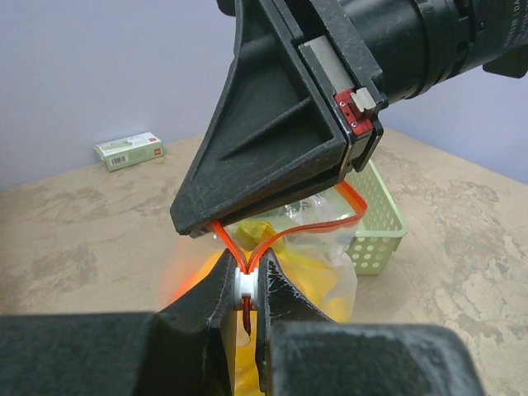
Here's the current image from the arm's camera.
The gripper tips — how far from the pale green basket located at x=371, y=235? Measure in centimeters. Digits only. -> 24.1
